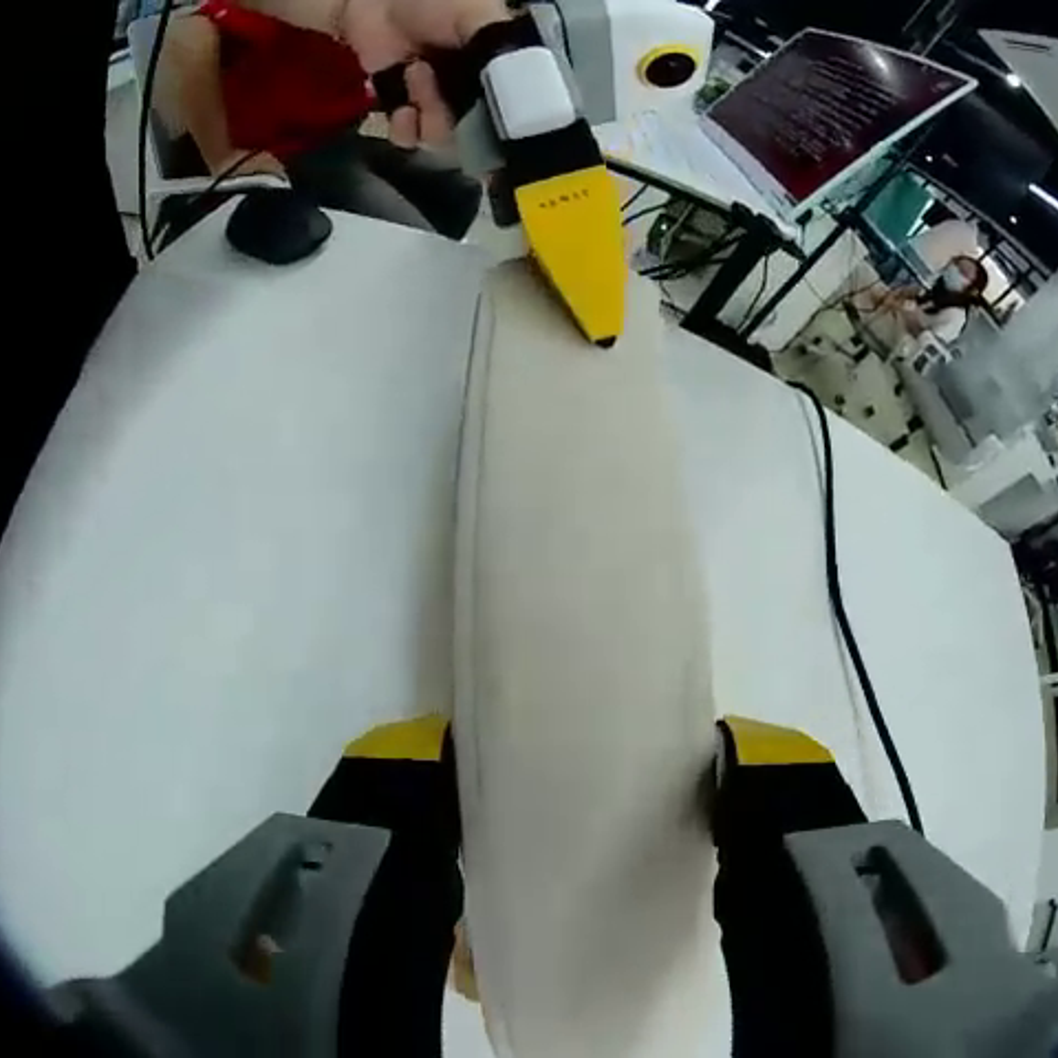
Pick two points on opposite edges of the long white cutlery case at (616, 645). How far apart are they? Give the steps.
Real size ~ 5.7 cm
Opposite edges: (452, 651), (708, 643)
Apparent size = sqrt((708 - 452)**2 + (651 - 643)**2) = 256 px
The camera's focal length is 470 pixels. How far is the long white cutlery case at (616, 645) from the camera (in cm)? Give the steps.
Distance = focal length * real size / apparent size = 470 * 5.7 / 256 = 10.5 cm
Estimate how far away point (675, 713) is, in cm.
9.5
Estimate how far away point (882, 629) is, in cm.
29.9
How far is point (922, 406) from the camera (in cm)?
167.7
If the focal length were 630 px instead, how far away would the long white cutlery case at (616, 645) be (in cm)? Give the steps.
Distance = focal length * real size / apparent size = 630 * 5.7 / 256 = 14.0 cm
